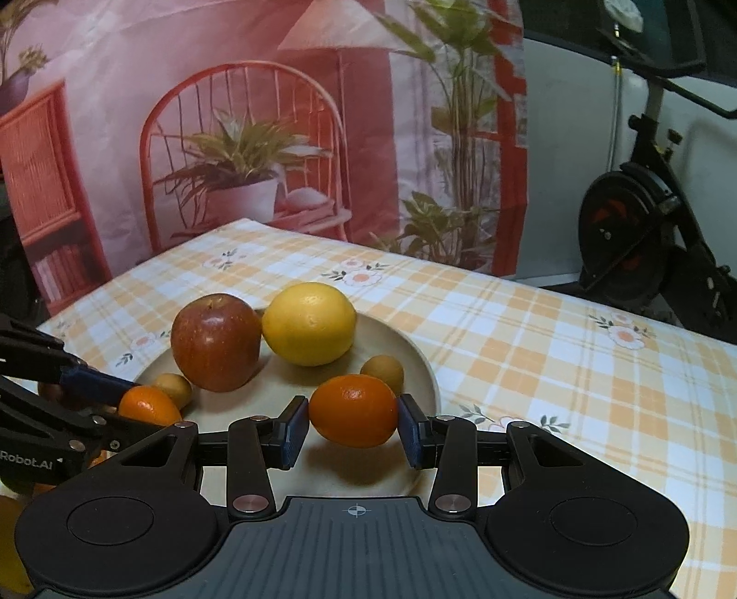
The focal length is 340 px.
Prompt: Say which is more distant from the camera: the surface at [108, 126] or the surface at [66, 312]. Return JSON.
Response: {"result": "surface at [108, 126]"}

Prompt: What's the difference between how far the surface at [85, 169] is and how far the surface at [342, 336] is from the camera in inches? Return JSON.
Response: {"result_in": 10.0}

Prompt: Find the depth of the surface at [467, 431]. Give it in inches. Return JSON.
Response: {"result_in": 3.5}

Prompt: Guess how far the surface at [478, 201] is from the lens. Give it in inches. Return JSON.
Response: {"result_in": 30.4}

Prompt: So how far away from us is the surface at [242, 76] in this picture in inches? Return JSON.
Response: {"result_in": 19.4}

